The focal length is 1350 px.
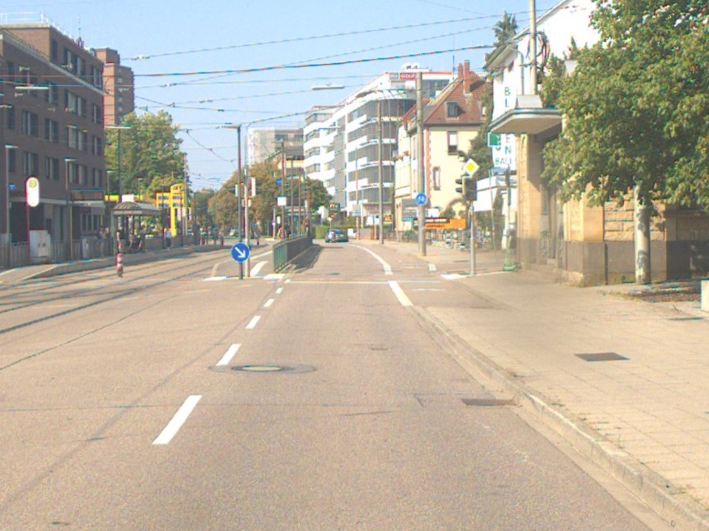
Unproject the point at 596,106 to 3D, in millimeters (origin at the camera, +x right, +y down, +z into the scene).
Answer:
(4662, -2909, 25705)

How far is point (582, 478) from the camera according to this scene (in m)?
8.77

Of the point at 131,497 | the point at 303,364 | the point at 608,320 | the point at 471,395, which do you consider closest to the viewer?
the point at 131,497

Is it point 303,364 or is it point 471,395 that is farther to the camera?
point 303,364

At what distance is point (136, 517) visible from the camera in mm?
7434

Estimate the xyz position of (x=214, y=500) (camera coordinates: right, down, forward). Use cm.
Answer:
(-81, 130, 789)

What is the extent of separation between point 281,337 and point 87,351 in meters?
3.08

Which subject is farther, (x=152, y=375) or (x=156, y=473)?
(x=152, y=375)

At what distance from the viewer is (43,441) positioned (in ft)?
34.4

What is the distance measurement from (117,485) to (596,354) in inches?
340

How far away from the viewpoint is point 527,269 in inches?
1634

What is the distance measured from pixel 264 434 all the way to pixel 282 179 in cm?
4320

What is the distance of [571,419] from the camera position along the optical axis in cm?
1072

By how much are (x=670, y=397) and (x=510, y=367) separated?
121 inches

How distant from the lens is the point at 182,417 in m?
11.6

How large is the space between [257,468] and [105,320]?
1661 cm

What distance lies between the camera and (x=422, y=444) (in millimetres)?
10123

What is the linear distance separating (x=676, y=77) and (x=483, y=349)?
1058 centimetres

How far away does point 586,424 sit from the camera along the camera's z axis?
10401 millimetres

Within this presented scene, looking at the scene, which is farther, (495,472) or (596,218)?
(596,218)

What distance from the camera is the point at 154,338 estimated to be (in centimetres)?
2057

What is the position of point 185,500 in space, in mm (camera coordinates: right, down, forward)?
(-994, 1319, 7976)

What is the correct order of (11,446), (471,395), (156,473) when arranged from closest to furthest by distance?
(156,473), (11,446), (471,395)
